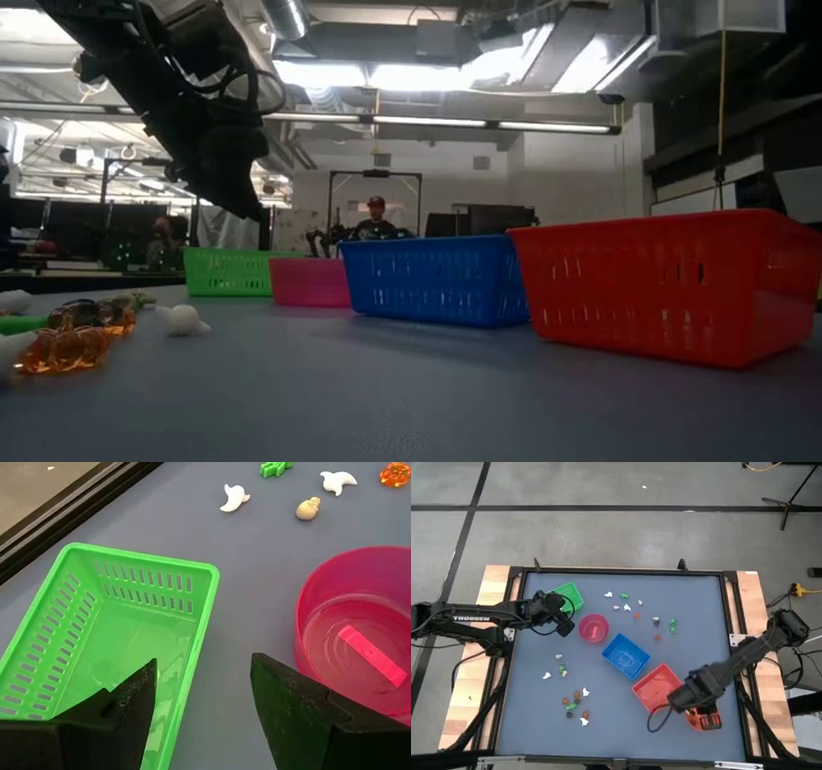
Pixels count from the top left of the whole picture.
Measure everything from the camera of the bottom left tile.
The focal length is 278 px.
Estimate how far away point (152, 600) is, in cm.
21.9
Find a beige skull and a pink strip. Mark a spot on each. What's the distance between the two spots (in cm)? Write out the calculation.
Beige skull: pixel (309, 507), depth ≈ 24.2 cm
Pink strip: pixel (371, 658), depth ≈ 19.0 cm
Offset in the image plane ≈ 12.7 cm
Depth offset = 24.2 - 19.0 = 5.2 cm
Total distance = √(offset in the image plane² + depth offset²) = √(12.7² + 5.2²) = 13.7 cm
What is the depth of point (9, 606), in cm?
25.5
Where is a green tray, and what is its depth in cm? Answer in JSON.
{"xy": [110, 633], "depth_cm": 22.6}
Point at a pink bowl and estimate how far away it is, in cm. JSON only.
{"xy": [375, 624], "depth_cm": 20.0}
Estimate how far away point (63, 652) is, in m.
0.21
